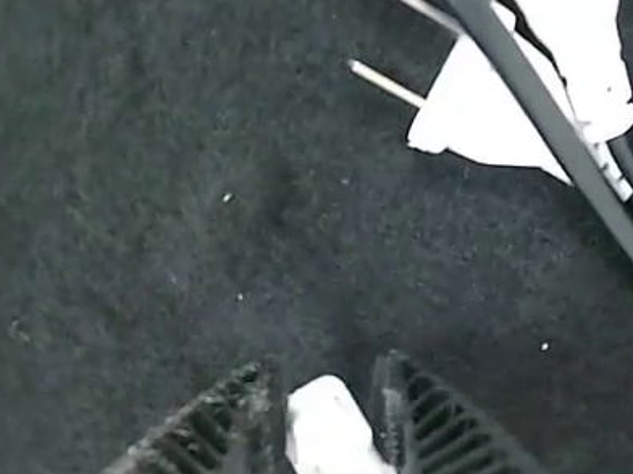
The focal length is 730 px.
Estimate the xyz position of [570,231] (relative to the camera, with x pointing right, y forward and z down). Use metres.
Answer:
(0.046, 0.132, -0.001)

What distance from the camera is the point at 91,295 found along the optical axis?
0.135m

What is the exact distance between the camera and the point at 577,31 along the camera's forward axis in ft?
0.382

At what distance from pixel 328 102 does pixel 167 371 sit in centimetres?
5.8

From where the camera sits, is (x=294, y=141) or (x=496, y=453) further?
(x=294, y=141)

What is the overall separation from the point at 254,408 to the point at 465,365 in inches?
1.70

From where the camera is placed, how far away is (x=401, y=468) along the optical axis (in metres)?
0.103

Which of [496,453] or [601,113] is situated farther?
[601,113]

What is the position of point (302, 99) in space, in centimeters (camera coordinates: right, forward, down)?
(-0.2, 12.9, -2.4)

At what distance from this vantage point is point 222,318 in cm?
13.6

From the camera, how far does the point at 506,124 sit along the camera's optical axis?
128mm

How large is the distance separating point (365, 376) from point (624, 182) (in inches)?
2.29

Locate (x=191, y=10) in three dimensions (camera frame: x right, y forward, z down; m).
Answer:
(-0.021, 0.127, -0.038)

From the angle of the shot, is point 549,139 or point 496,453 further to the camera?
point 549,139

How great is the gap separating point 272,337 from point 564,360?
2.18 inches

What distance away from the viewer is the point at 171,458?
103 millimetres

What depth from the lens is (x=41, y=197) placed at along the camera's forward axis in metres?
0.133

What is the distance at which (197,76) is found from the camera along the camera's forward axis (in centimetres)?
12.9

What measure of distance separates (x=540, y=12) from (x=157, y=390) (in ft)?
0.308

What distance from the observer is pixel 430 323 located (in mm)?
136

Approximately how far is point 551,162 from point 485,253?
2.0 centimetres
